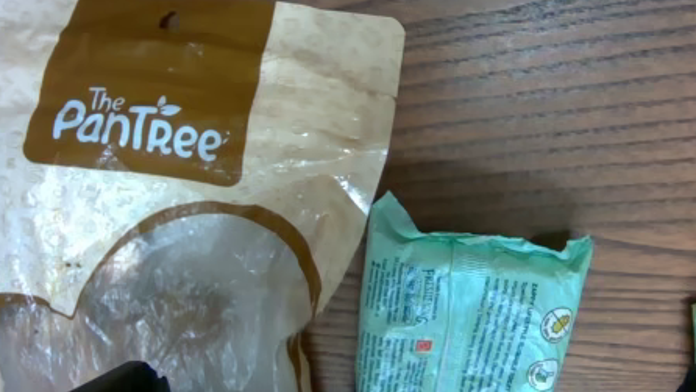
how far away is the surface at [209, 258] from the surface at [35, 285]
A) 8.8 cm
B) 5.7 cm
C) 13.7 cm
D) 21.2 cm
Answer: B
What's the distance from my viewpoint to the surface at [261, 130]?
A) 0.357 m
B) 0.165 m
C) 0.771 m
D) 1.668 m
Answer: B
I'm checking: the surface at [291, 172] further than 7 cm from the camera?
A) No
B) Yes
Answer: B
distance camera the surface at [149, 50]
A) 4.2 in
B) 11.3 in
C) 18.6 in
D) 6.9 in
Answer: D
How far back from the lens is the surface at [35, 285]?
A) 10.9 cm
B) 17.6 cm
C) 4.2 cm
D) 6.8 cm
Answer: B
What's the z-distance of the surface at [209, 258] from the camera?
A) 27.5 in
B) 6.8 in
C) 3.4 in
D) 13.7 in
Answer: B
